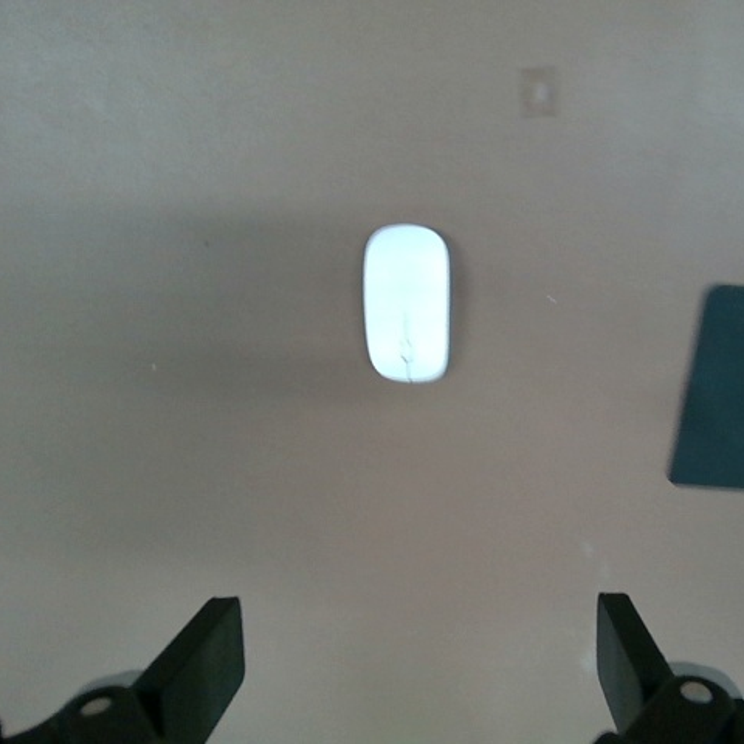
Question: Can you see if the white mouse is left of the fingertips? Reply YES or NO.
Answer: YES

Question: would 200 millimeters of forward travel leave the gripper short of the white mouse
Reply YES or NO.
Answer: YES

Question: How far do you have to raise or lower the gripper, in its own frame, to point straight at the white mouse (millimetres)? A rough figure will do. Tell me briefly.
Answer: Target offset 119 millimeters up.

